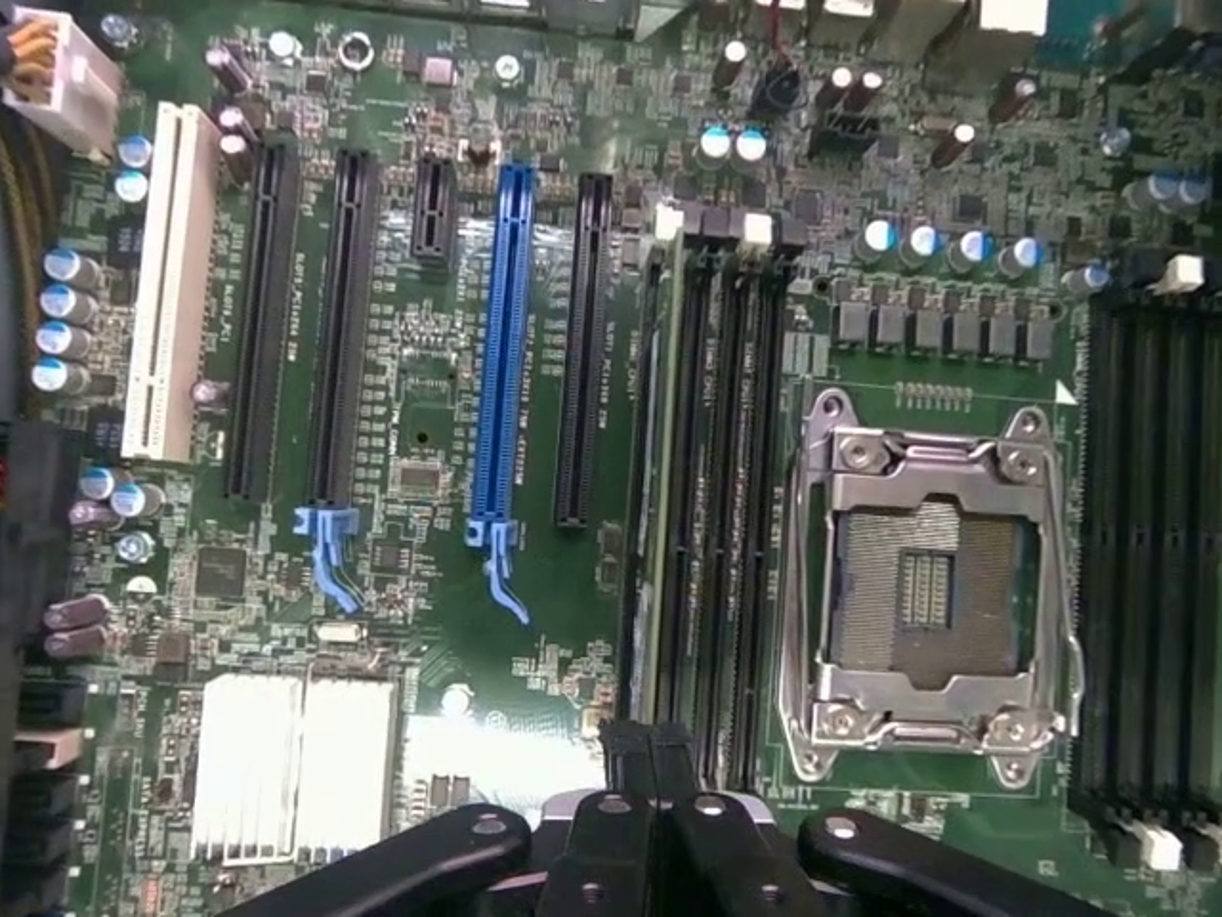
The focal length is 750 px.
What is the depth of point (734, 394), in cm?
19.9
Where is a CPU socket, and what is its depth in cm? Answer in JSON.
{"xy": [927, 631], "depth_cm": 19.9}
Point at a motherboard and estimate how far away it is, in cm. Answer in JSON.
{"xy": [524, 373], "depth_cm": 19.7}
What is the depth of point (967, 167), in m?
0.21
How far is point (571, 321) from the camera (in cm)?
19.6
